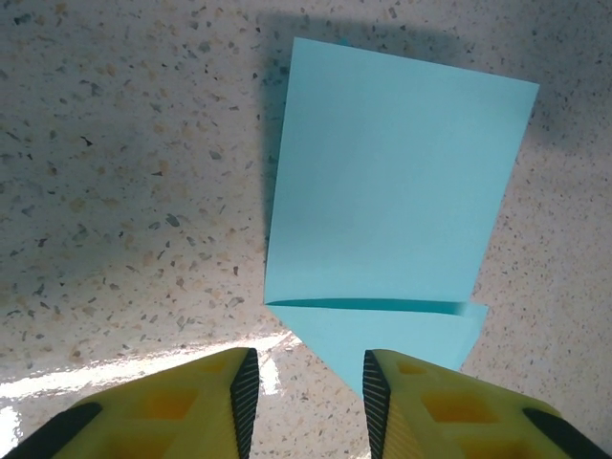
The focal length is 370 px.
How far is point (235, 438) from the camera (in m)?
0.071
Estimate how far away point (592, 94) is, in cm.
24.2
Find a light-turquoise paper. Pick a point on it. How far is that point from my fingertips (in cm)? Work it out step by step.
Where the fingertips would meet: pixel (310, 365), depth ≈ 9.3 cm
Light-turquoise paper: pixel (400, 147), depth ≈ 13.9 cm
Ahead = object depth - fingertip depth = 13.9 - 9.3 = 4.6 cm
Right of the fingertips ≈ 3.4 cm
Down from the fingertips ≈ -6.5 cm
Distance = √(ahead² + right² + down²) = √(4.6² + 3.4² + (-6.5)²) = 8.7 cm
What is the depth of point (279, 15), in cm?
13.3
